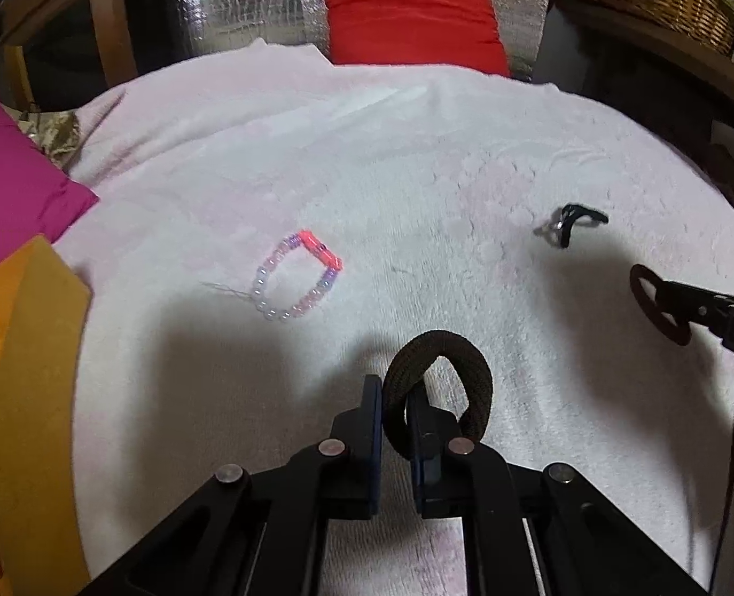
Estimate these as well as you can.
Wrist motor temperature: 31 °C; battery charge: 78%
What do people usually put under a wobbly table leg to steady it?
Folded paper or cardboard
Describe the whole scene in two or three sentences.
A black gripper holds a dark fabric loop above a whitish cloth. On the cloth lie a string of pastel and coral beads and a small black object, while another dark loop is held by a black tool at the right. Red, magenta and yellow items surround the cloth.
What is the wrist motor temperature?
31 °C
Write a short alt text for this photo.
A black gripper holds a dark fabric loop over a pale cloth with small accessories on it.
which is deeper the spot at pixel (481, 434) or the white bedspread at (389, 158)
The white bedspread at (389, 158)
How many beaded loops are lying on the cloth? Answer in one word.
One
